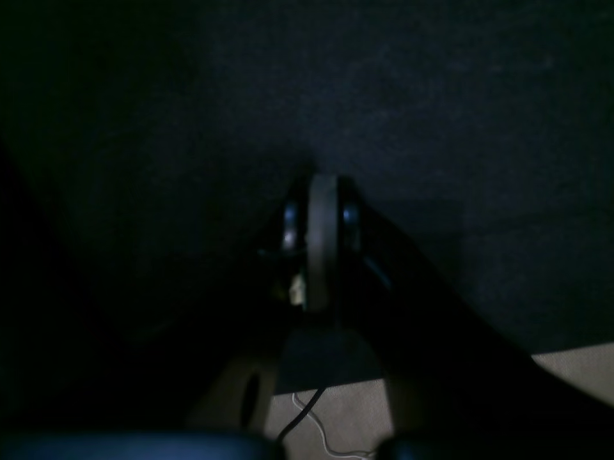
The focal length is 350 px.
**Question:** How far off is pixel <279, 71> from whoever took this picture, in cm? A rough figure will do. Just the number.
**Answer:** 12

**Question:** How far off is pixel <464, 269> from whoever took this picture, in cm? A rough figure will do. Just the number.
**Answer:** 13

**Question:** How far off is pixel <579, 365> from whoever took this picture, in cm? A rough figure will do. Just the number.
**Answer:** 14

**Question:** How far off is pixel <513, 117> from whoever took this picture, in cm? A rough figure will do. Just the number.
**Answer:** 12

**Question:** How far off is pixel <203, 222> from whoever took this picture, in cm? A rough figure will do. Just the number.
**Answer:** 14

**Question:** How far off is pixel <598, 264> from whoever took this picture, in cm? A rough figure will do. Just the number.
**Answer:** 12

